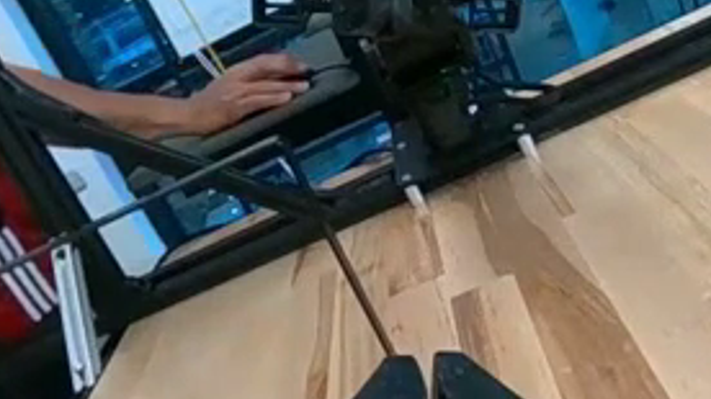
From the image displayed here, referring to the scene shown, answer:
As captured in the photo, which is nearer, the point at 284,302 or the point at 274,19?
the point at 274,19

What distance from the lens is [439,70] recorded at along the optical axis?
741 mm

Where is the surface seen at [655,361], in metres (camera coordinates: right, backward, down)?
(0.142, -0.394, 0.077)

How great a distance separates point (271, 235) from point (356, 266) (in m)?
0.15

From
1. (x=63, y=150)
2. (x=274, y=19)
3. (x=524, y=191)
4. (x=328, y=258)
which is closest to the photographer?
(x=274, y=19)

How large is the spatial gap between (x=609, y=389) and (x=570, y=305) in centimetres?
8.8

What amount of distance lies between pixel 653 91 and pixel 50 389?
643mm

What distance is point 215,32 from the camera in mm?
3164

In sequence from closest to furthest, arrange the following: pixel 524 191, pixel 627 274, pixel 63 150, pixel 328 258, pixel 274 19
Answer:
pixel 627 274
pixel 274 19
pixel 524 191
pixel 328 258
pixel 63 150

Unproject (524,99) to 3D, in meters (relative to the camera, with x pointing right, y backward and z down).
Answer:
(0.153, -0.770, -0.090)

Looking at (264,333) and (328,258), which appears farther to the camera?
(328,258)

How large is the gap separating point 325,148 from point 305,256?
0.38 metres

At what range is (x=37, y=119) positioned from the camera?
740 mm

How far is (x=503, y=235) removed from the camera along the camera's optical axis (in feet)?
1.97

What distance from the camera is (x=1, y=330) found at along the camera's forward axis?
0.89m

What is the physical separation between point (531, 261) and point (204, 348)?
0.894 feet

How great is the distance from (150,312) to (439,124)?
325 mm

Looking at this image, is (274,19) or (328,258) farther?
(328,258)

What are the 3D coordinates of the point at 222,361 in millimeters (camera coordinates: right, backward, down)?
(-99, -619, 121)

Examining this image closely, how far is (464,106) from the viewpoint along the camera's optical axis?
2.465 ft

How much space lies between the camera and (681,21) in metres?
0.84

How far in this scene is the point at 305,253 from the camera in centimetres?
75.8

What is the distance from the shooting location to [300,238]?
0.78 m
